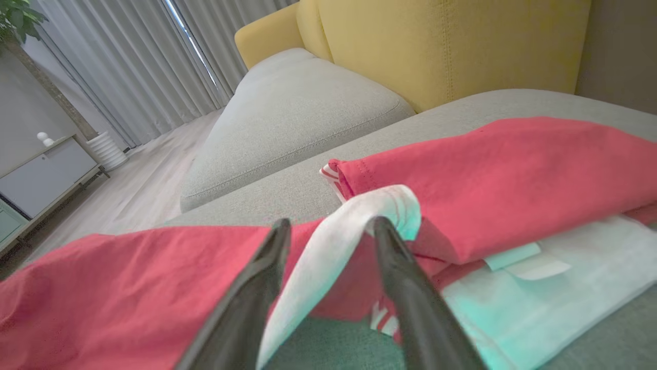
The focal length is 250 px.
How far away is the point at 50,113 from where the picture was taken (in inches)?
93.34

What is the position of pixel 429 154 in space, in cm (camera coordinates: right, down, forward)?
(7.2, -3.6, 18.0)

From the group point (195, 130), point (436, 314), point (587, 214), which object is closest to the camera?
point (436, 314)

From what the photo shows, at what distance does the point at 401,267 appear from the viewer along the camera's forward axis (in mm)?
80

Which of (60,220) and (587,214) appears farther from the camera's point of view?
(60,220)

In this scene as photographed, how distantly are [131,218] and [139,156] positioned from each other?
173.6cm

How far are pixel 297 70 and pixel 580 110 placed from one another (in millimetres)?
1035

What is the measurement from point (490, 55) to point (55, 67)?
406.3 centimetres

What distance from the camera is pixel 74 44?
2649mm

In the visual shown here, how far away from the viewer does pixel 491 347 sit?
0.366 ft

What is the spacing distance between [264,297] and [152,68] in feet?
12.88

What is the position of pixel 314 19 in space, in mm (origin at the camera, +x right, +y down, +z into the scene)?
(-76, -1012, 1353)

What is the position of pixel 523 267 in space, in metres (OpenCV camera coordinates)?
(0.102, 0.033, 0.130)

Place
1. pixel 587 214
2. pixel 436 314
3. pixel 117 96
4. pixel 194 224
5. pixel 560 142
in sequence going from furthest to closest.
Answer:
pixel 117 96 → pixel 194 224 → pixel 560 142 → pixel 587 214 → pixel 436 314

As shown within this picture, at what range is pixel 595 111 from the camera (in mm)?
244

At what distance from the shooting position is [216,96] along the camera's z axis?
3255mm

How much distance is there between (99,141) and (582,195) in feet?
11.88

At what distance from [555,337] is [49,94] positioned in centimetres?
383.7

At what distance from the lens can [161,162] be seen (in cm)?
220.2

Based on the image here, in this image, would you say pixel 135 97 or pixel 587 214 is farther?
pixel 135 97

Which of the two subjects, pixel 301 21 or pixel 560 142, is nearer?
pixel 560 142

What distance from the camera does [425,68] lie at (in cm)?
47.9

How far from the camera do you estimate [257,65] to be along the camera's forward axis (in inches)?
82.48
